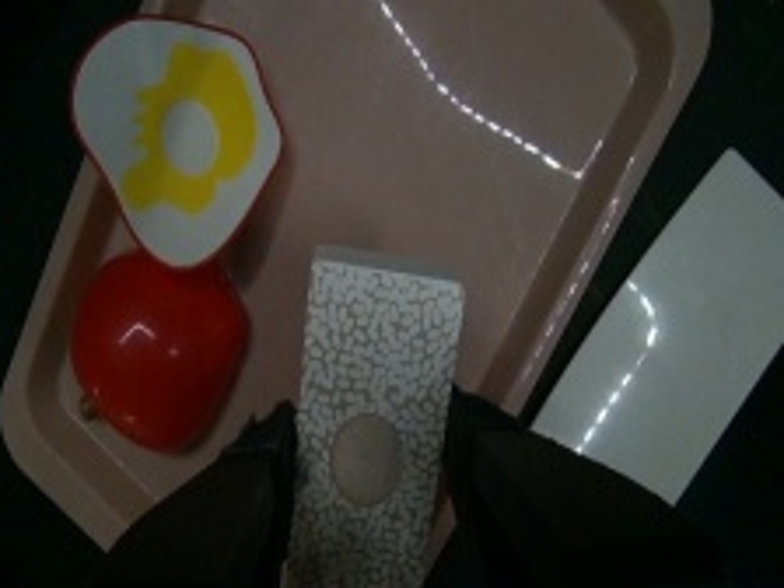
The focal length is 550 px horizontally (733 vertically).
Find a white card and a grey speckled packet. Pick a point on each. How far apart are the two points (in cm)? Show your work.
White card: at (670, 316), depth ~ 20.2 cm
Grey speckled packet: at (369, 428), depth ~ 12.7 cm
Gap across the image ~ 11.7 cm
Depth gap = 20.2 - 12.7 = 7.5 cm
Total distance = sqrt(gap across the image**2 + depth gap**2) = sqrt(11.7**2 + 7.5**2) = 13.9 cm
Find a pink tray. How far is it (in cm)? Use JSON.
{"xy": [488, 120], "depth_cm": 19.8}
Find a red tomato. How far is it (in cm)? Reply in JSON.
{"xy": [155, 337], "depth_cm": 17.9}
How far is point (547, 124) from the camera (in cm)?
19.7
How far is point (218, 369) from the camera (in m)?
0.19
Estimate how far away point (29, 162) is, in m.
0.21
